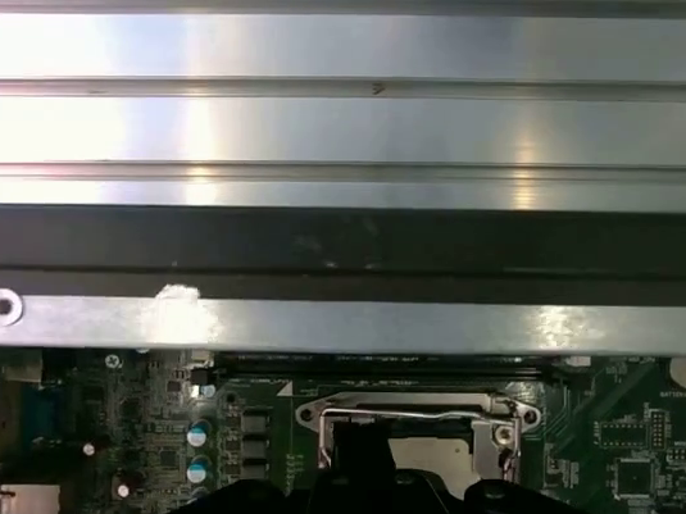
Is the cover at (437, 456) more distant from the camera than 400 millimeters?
No.
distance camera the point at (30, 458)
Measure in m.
0.199 meters.
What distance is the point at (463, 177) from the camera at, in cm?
24.9 centimeters.
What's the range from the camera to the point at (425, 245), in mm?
65 millimeters.
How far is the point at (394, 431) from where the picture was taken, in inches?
8.2 inches.
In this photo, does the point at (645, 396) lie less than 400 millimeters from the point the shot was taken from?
Yes.
